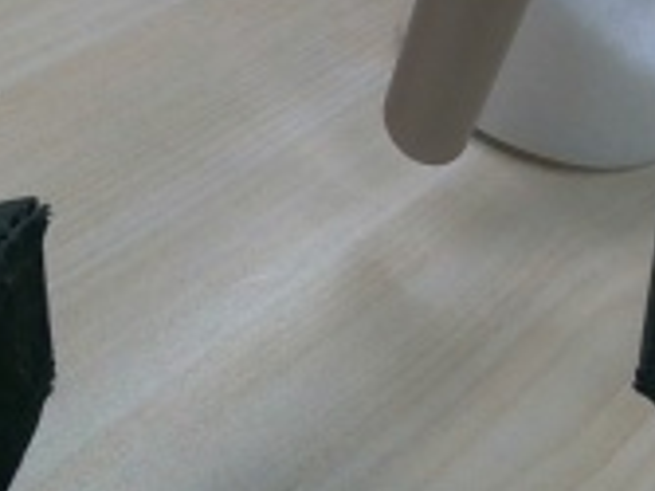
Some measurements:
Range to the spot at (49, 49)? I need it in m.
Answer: Its depth is about 0.196 m.
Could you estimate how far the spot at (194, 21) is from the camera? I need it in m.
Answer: About 0.208 m.
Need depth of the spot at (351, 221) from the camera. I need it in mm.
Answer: About 179 mm.
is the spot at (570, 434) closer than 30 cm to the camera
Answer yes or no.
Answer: Yes
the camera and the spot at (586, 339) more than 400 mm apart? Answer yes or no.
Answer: No
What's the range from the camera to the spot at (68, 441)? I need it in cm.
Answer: The camera is 14.5 cm from the spot at (68, 441).
